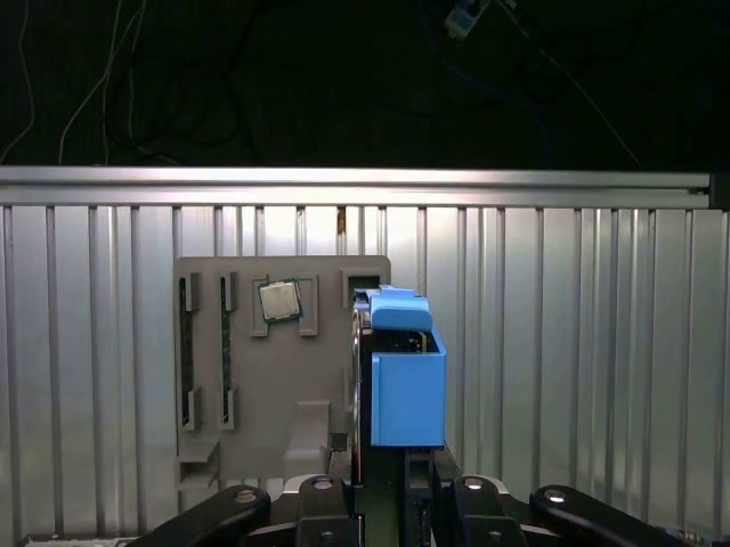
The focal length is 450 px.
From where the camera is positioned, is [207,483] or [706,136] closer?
[207,483]

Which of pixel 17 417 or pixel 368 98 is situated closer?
pixel 17 417

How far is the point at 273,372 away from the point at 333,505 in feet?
1.148

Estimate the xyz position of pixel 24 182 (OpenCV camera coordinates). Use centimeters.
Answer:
(-32.6, -9.3, 42.6)

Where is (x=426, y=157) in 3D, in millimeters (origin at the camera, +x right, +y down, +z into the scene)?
(171, -344, 1269)

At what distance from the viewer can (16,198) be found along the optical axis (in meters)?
0.426

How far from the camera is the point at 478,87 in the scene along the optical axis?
1.269 meters

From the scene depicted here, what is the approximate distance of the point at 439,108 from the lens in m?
1.264

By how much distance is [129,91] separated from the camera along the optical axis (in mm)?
1225

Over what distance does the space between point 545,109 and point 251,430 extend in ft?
4.038

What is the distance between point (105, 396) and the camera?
436 mm

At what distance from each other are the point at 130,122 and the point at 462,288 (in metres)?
1.159

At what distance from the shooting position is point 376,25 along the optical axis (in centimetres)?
123.9

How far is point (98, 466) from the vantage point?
1.440 ft

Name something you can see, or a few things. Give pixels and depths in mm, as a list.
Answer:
- grey fixture (267, 399): 437 mm
- disk (406, 386): 114 mm
- ribbed silver table (570, 342): 460 mm

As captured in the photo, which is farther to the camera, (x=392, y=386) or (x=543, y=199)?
(x=543, y=199)

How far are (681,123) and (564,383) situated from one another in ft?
4.107

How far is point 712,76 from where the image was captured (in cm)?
131.1
